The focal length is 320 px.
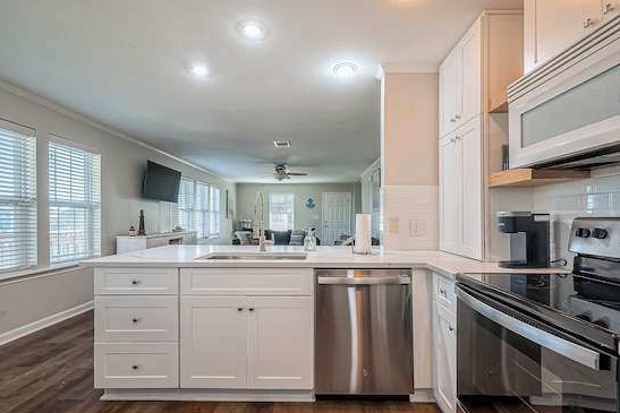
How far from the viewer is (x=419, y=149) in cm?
258

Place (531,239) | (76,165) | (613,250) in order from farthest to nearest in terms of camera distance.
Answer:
(76,165)
(531,239)
(613,250)

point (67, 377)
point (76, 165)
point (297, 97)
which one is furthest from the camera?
point (76, 165)

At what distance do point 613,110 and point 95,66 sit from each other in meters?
3.20

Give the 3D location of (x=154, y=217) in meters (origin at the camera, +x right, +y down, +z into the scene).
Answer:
(-2.70, 0.21, 5.61)

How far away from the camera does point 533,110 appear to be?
4.67ft

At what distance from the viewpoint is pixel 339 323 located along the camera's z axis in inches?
75.0

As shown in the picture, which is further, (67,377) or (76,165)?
(76,165)

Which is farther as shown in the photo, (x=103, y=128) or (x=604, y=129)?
(x=103, y=128)

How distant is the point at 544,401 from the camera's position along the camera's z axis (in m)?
0.92

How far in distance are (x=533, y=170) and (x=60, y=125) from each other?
4.42 metres

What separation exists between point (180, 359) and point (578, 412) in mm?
1883

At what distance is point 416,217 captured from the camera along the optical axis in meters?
2.54

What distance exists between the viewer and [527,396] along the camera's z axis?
0.99m

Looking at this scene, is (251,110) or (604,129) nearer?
(604,129)

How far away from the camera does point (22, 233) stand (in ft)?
10.3

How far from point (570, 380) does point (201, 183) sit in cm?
786

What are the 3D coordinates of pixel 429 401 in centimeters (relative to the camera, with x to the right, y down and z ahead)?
(72, 119, 192)

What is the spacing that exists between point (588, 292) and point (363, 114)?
3055 millimetres

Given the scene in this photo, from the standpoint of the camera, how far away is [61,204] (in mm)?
3623

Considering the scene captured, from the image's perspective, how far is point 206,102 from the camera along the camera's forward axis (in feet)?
11.2

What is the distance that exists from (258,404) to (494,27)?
8.71 ft

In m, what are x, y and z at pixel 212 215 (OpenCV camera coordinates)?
(-2.62, 0.26, 8.67)
